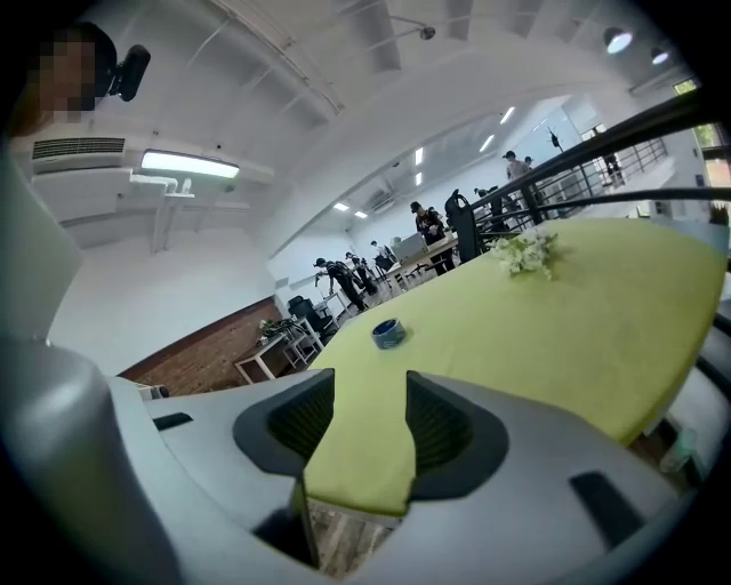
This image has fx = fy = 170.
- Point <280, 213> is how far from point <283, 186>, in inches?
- Estimated: 19.1in.
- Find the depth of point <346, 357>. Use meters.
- It's 0.524m away.
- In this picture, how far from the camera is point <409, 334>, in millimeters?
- It's 452mm away.
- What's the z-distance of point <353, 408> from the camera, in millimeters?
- Looks like 288mm.
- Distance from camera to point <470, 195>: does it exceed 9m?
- Nope.
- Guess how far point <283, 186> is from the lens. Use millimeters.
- Somewhere near 2688mm.
